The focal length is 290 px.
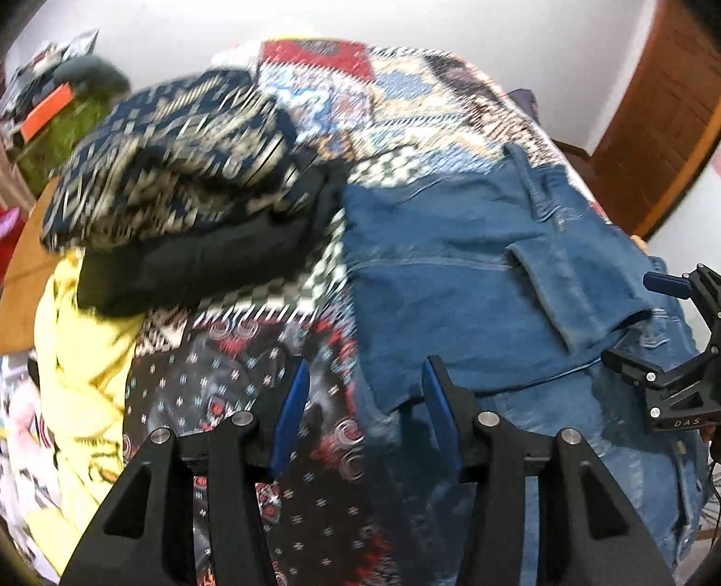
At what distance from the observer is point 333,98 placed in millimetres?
414

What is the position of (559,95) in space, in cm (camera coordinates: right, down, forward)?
(123.1, -122.6, 114.5)

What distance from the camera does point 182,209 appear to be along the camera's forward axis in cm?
16.0

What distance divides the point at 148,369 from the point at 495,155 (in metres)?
0.473

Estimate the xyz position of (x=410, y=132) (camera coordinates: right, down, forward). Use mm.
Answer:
(64, -207, 327)

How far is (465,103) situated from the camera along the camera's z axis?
432mm

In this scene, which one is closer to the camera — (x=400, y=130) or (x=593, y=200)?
(x=400, y=130)

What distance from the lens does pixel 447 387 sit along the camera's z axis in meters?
0.092

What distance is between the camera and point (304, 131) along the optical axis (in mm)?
411

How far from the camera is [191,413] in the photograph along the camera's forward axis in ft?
0.586

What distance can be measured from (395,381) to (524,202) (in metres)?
0.259

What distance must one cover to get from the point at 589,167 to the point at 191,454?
2.455 meters

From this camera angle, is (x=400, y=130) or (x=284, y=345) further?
(x=400, y=130)

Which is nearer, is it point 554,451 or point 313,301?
point 554,451

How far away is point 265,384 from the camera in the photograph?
0.683 ft

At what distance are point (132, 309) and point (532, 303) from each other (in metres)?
0.341

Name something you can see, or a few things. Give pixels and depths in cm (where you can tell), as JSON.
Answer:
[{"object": "patterned bedspread", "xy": [413, 106], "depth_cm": 44.1}, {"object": "sleeve", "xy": [573, 289]}]

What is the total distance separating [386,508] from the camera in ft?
0.435
